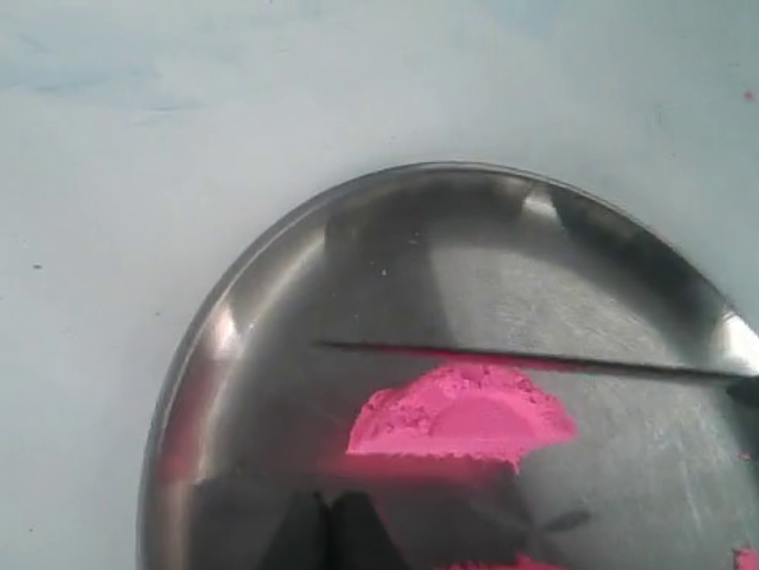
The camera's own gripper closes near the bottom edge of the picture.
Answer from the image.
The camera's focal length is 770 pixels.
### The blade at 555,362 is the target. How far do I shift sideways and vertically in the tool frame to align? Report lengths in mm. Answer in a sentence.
The in-plane displacement from the gripper axis to the blade at 555,362 amounts to 83 mm to the right and 33 mm down.

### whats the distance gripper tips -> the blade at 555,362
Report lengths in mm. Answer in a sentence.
Measured from the fingertips, the blade at 555,362 is 183 mm away.

